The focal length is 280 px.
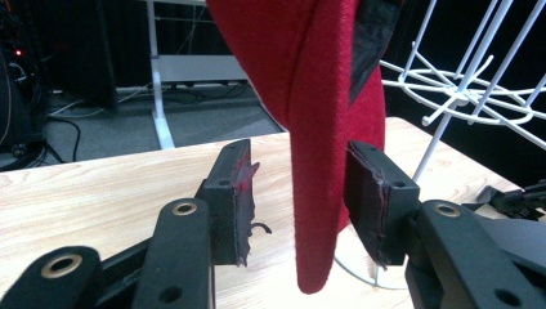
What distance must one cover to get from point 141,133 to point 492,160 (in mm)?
1684

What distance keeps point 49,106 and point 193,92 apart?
2.851 feet

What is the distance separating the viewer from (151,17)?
1328 mm

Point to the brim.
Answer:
(318,160)

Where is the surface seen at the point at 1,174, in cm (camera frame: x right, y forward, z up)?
(-34.7, 35.6, -2.5)

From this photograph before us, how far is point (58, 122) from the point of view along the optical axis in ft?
5.000

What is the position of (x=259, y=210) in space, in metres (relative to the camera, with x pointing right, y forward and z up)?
(-0.018, 0.370, -0.073)

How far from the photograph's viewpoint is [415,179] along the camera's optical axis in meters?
0.279

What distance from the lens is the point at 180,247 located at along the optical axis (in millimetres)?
58

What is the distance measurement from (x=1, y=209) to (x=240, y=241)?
37.8cm

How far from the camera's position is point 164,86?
6.507 feet

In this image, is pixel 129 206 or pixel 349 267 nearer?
pixel 349 267

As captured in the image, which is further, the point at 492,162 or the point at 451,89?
the point at 492,162

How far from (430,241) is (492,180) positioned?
591 mm

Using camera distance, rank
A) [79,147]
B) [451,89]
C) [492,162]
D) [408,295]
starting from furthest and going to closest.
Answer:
[79,147] > [492,162] > [408,295] > [451,89]

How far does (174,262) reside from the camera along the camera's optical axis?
54mm

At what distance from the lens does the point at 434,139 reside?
248 mm

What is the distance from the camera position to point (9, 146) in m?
1.209
